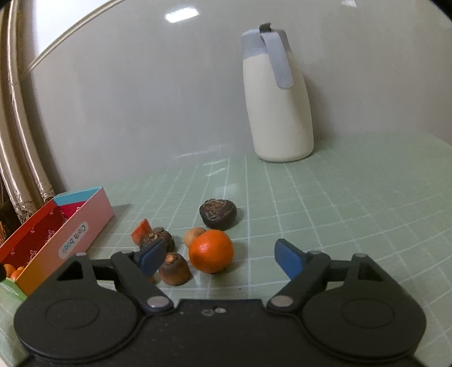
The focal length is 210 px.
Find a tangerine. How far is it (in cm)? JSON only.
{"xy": [210, 250], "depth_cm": 17.8}
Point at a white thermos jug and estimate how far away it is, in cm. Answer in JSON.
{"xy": [278, 98], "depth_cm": 33.7}
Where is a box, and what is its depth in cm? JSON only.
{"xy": [56, 234], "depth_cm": 21.4}
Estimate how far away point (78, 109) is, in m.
0.53
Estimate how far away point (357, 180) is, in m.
0.28
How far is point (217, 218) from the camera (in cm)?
24.7
